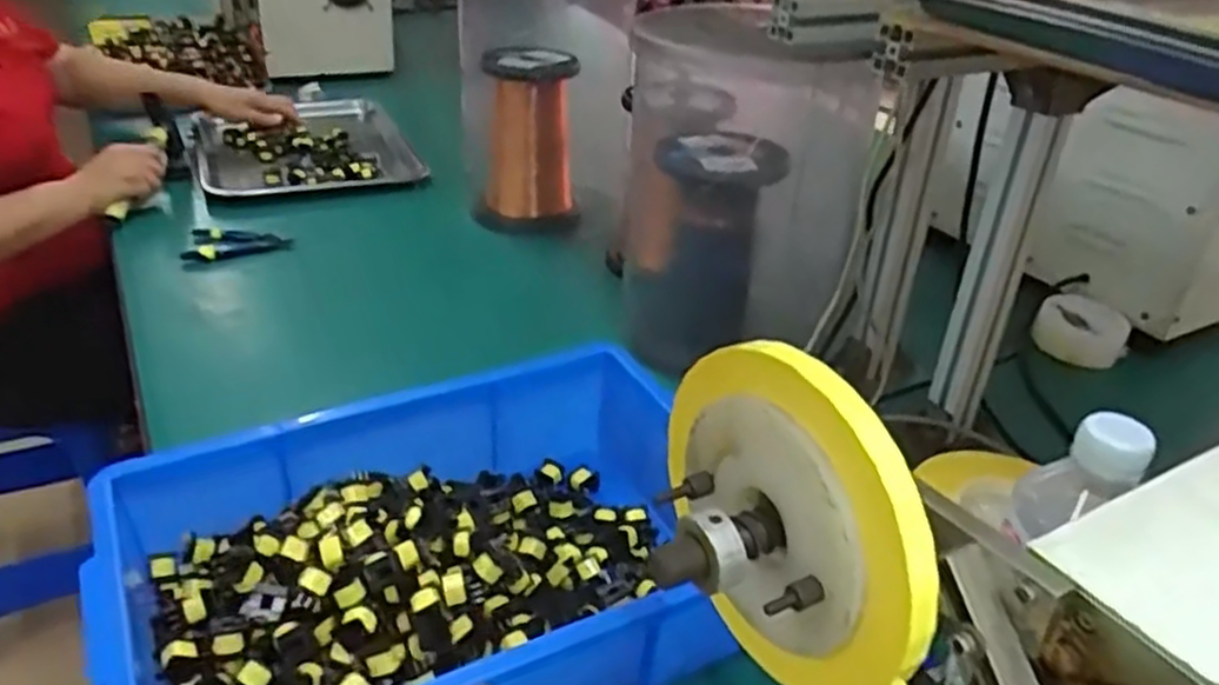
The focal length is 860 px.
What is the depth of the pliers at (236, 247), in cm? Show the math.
Edge pixels: (187, 248), (291, 245)
Physical span across the line of sight ≈ 12.5 cm
Apparent span = √((291 − 187)² + (248 − 245)²) = 104 px
Depth = focal length × physical span / apparent span = 860 × 12.5 / 104 = 103.4 cm
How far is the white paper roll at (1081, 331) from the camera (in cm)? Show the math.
Edge pixels: (1036, 313), (1126, 352)
Physical span across the line of sight ≈ 10.2 cm
Apparent span = √((1126 − 1036)² + (352 − 313)²) = 98 px
Depth = focal length × physical span / apparent span = 860 × 10.2 / 98 = 89.5 cm
